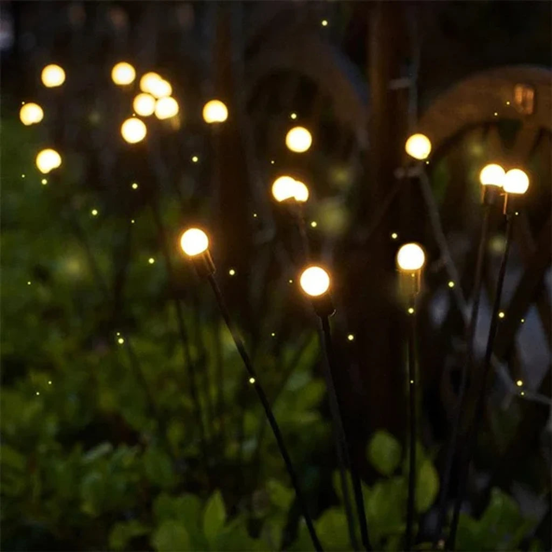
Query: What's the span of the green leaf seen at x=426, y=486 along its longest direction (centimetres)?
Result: 4.3
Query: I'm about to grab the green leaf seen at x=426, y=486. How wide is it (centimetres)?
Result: 1.9
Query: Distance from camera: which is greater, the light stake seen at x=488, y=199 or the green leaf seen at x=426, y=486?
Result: green leaf
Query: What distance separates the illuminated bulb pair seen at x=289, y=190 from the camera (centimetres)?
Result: 93.3
